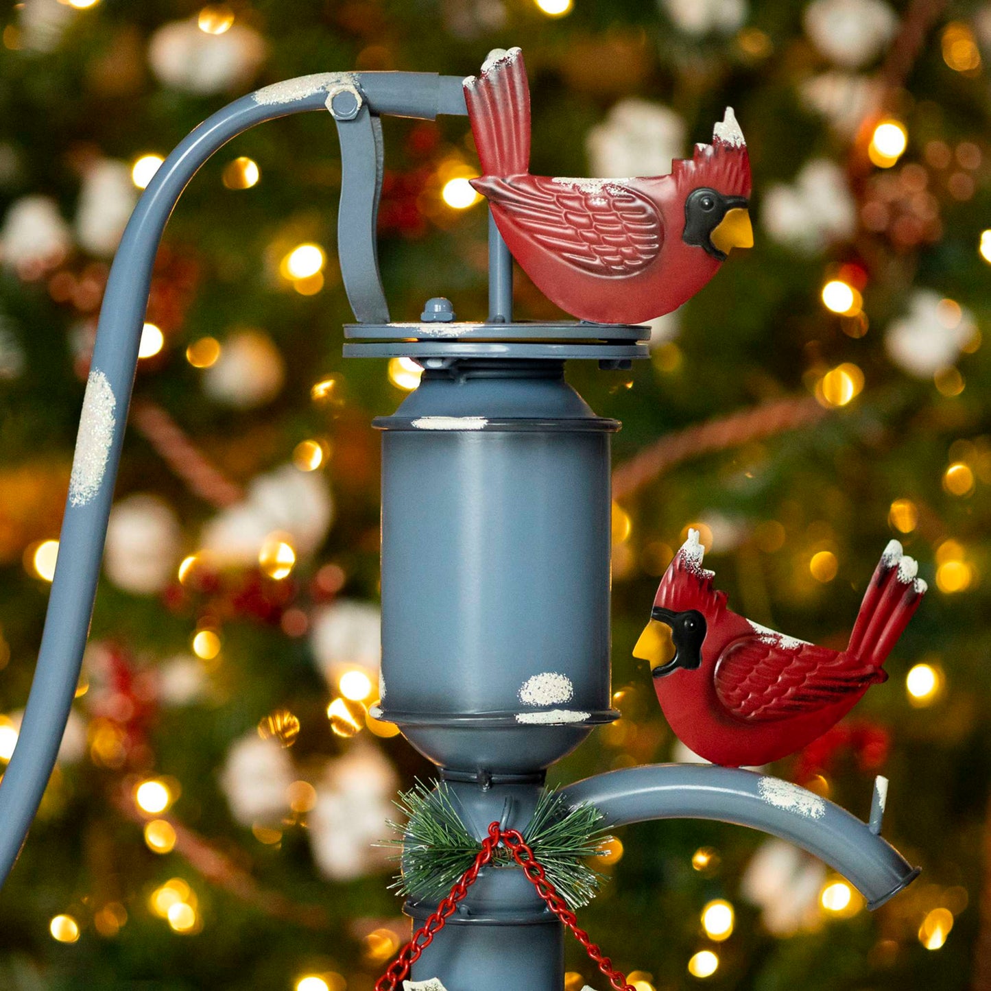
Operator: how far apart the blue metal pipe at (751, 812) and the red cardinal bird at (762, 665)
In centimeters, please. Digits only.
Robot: 6.7
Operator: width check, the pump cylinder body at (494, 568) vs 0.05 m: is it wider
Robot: yes
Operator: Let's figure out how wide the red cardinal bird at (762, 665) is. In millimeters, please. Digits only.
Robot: 115
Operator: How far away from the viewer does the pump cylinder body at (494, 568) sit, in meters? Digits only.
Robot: 0.932
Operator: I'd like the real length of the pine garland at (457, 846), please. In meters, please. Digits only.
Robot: 0.094
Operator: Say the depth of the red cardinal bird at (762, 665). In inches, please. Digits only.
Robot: 39.0
